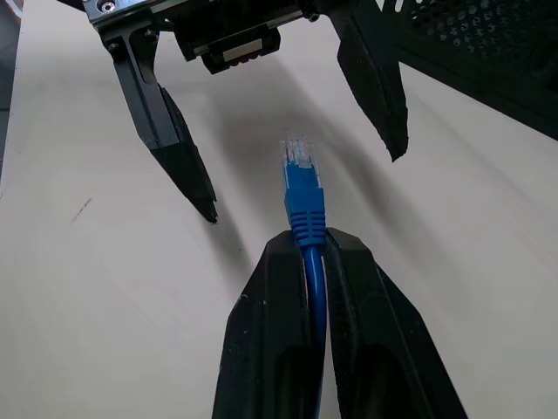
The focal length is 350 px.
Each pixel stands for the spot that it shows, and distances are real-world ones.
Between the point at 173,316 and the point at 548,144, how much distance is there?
0.246 metres

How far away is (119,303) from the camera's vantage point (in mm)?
154

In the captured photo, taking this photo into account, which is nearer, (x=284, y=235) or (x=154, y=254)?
(x=284, y=235)

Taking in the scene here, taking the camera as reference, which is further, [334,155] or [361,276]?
[334,155]

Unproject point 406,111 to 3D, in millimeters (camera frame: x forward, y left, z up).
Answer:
(121, -47, 35)

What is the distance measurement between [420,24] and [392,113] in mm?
166

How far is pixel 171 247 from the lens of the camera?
0.171m

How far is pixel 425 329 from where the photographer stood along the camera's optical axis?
64 millimetres

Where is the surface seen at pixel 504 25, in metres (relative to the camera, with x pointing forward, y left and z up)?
(0.206, -0.139, 0.111)

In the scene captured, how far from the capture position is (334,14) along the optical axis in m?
0.133

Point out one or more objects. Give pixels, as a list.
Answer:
- blue ethernet cable (302, 187)

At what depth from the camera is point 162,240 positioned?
6.80 inches

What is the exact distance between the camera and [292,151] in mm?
107

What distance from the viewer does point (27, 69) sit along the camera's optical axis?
255mm

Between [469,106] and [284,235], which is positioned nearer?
[284,235]

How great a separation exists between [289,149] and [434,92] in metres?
0.189

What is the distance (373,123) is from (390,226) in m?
0.067

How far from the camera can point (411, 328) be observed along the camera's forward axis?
6.4 cm
